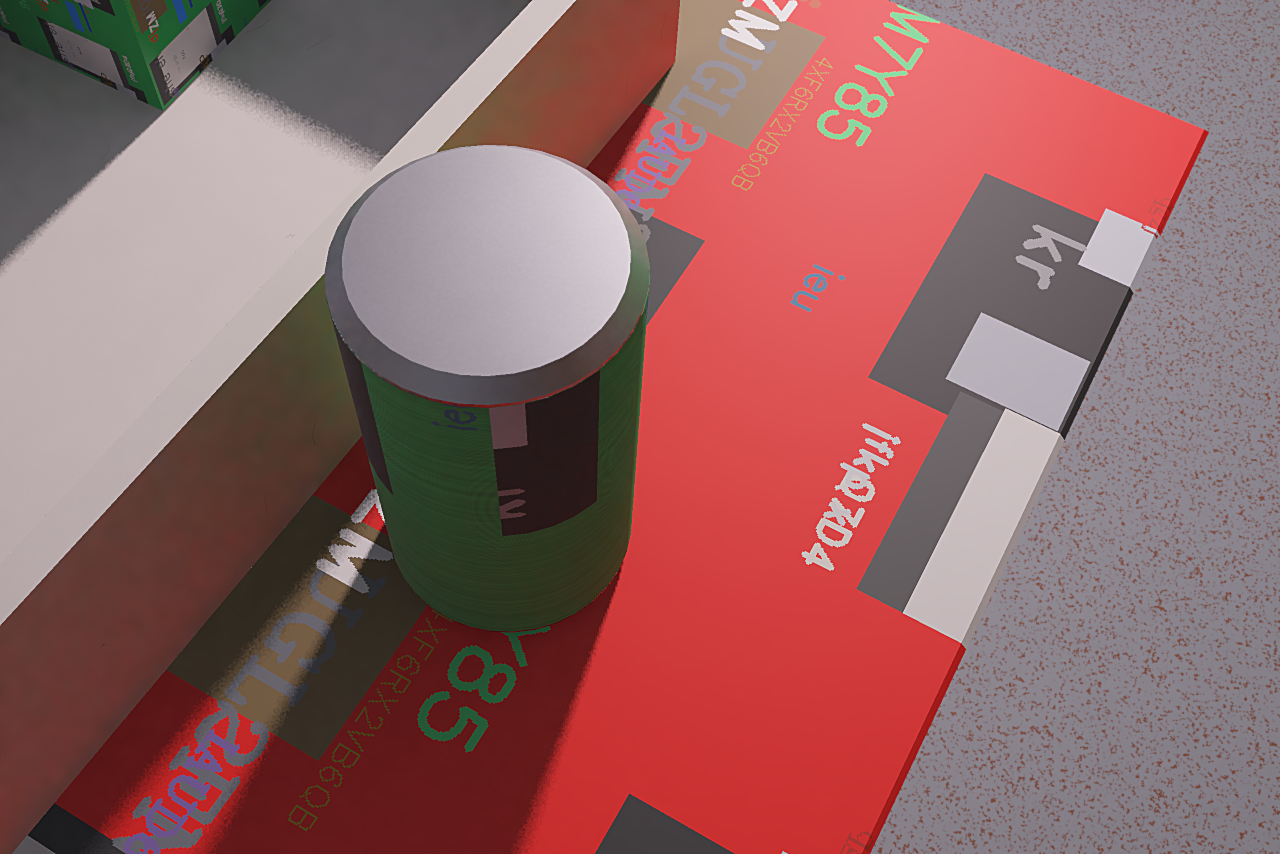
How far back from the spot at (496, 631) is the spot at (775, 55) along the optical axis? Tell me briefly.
Something like 11.7 cm.
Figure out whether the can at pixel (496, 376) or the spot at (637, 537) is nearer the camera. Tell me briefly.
The can at pixel (496, 376), I think.
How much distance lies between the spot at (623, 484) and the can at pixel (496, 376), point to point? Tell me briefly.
Approximately 7.4 cm.
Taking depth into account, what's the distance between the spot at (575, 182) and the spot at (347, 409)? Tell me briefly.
I get 12.2 cm.
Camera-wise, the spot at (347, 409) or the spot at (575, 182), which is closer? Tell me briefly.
I'd say the spot at (575, 182).
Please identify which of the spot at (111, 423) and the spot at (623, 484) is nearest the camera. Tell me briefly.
The spot at (623, 484) sits closer.
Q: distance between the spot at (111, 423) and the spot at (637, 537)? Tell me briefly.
15.2 cm
